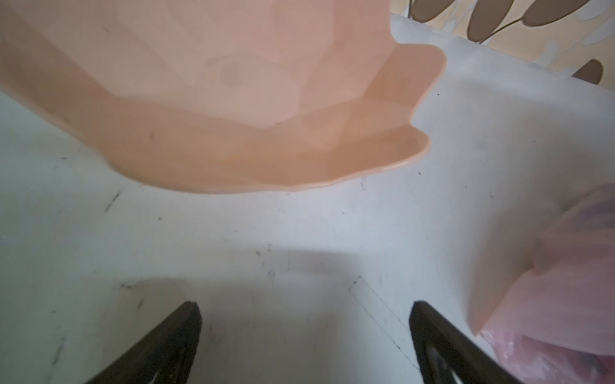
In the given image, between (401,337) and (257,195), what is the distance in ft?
0.382

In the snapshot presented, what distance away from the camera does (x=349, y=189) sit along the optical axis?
0.518 feet

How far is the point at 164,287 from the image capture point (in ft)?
0.344

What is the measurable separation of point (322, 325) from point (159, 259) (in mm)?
91

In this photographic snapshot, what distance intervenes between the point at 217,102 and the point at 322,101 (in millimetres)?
80

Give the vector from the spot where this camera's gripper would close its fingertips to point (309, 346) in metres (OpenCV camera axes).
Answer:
(0.002, 0.023, 0.016)

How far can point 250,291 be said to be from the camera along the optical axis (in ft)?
0.373

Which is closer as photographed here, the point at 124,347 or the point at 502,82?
the point at 124,347

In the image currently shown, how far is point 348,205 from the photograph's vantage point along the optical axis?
15.2 cm

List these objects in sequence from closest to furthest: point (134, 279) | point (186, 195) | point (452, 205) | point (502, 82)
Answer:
point (134, 279) < point (186, 195) < point (452, 205) < point (502, 82)

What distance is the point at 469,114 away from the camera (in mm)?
257

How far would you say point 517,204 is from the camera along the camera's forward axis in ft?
0.667

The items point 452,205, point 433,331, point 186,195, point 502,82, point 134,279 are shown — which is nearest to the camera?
point 433,331

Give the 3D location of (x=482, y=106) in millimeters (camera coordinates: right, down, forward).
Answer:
(227, -104, 276)

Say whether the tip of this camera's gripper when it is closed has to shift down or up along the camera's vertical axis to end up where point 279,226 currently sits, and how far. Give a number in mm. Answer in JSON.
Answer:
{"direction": "up", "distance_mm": 31}

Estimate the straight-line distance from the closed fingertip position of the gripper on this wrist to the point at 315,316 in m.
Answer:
0.027

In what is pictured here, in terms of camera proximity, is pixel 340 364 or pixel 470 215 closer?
pixel 340 364

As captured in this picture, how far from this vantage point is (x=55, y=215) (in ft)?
0.347

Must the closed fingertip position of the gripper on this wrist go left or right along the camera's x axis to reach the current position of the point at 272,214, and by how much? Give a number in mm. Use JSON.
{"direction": "left", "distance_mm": 21}

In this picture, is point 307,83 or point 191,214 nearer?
point 191,214

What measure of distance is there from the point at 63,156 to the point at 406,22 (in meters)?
0.436

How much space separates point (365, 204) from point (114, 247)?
149 mm

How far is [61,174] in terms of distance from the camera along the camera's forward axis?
4.49 inches

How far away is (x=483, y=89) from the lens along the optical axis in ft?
0.989

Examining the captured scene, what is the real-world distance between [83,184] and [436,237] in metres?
0.224

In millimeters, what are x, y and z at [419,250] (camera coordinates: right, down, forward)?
(80, 39, 151)

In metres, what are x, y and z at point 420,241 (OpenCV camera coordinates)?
(0.083, 0.034, 0.155)
